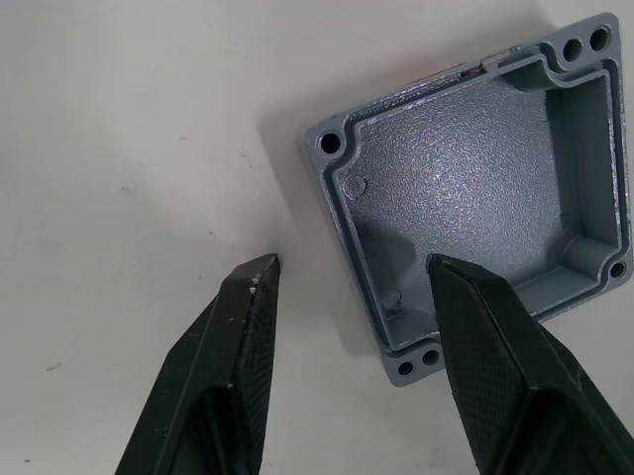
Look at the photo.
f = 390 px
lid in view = yes
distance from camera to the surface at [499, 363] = 6.2 cm
